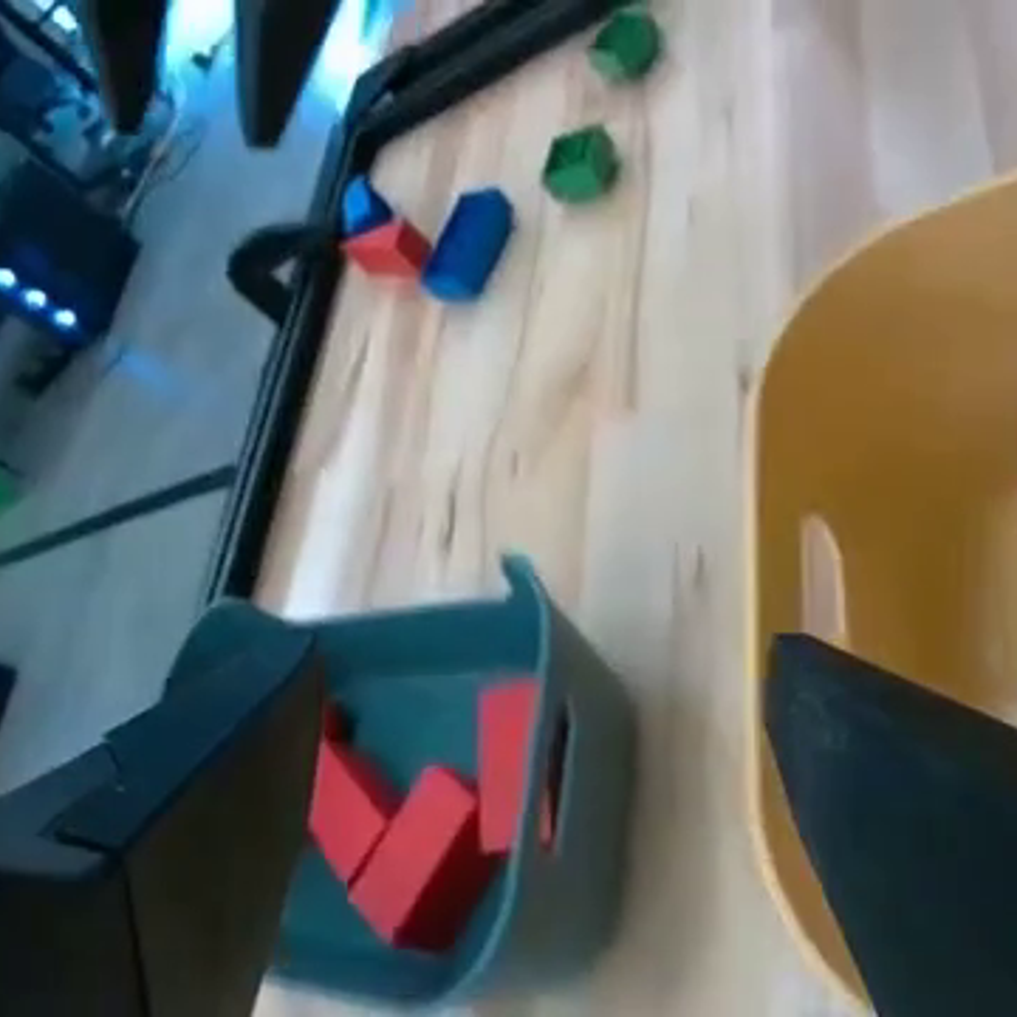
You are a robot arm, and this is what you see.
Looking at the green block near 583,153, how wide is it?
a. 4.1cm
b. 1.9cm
a
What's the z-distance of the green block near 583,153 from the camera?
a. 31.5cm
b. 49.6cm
b
